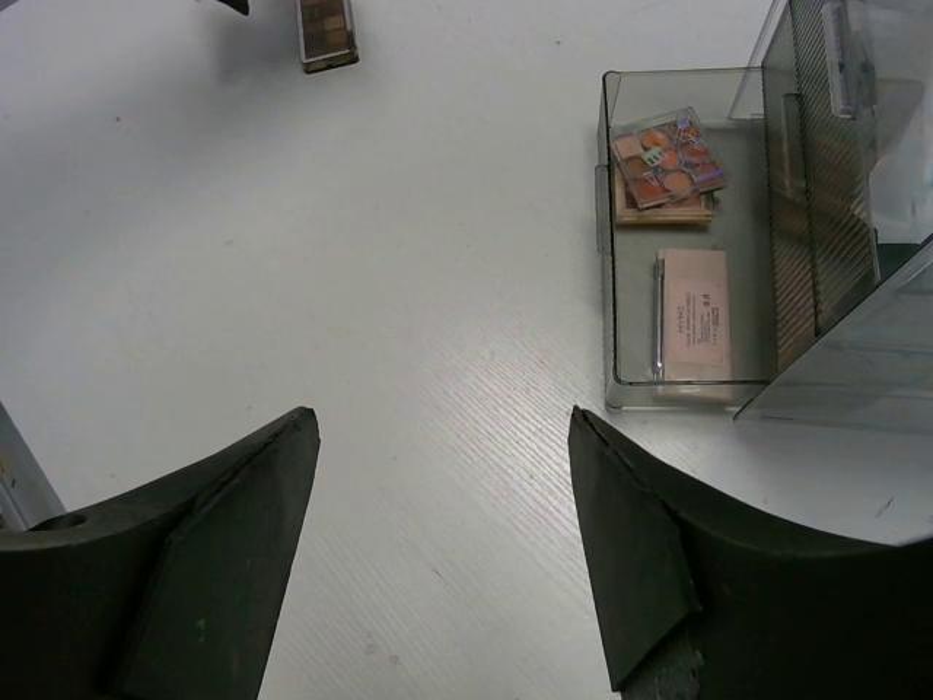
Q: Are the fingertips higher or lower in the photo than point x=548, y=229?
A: lower
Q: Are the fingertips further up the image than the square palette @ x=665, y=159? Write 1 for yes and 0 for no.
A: 0
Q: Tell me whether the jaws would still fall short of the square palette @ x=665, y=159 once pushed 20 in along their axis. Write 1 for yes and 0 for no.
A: 0
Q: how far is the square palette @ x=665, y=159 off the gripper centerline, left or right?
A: right: 5.8 in
